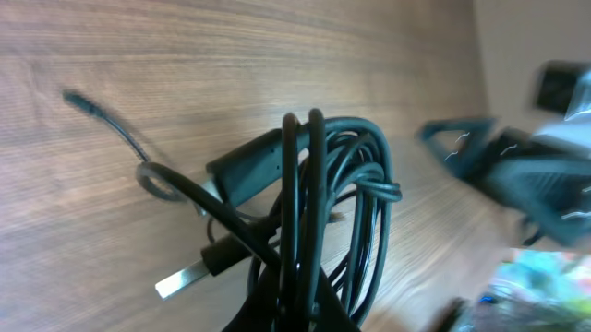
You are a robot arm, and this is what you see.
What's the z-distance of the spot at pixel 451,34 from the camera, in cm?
66.6 centimetres

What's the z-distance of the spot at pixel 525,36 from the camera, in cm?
72.8 centimetres

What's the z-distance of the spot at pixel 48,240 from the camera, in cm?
18.6 centimetres

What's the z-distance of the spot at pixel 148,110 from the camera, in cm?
23.2 centimetres

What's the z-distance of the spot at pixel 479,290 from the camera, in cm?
67.0 centimetres

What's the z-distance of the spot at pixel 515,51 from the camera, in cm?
74.8 centimetres

